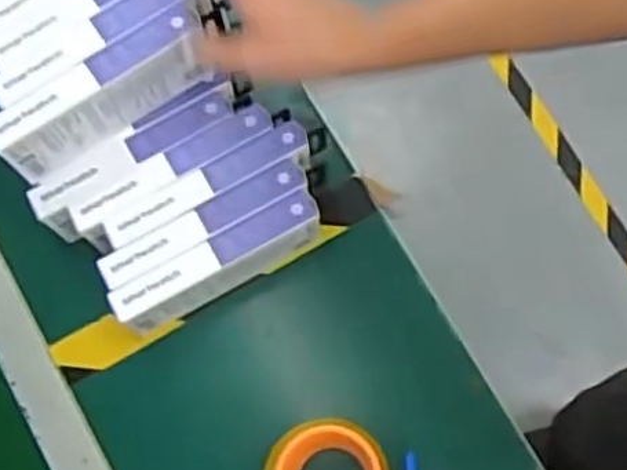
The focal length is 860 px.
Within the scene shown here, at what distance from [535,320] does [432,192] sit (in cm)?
30.9

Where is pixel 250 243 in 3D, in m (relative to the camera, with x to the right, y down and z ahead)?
(-0.049, 0.007, 0.676)

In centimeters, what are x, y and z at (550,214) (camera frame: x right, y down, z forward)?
(45.6, -3.9, 163.2)

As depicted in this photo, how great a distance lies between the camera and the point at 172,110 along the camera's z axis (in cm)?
70.8

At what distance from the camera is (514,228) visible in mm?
1624

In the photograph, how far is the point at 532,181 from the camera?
1.629 m

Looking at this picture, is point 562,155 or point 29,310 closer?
point 29,310

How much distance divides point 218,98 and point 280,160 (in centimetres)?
7.5

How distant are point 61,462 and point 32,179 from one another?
0.230 m

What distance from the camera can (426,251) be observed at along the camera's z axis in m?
1.608

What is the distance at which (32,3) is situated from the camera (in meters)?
0.658

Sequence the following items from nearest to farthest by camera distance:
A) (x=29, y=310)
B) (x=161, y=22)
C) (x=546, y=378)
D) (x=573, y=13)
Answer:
(x=573, y=13) → (x=161, y=22) → (x=29, y=310) → (x=546, y=378)

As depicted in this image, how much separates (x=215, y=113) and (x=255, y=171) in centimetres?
6.1

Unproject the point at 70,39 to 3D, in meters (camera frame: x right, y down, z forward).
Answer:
(-0.177, -0.143, 0.647)

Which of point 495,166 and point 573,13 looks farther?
point 495,166

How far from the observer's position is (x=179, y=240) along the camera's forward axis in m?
0.677

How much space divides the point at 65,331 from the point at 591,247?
3.778 ft

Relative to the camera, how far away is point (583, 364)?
5.095 ft

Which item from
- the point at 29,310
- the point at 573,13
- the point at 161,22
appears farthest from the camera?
the point at 29,310

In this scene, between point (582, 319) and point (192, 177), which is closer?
point (192, 177)

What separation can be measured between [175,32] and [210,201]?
130 mm

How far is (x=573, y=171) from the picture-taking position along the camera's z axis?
161.3 centimetres

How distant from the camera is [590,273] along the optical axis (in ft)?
5.294
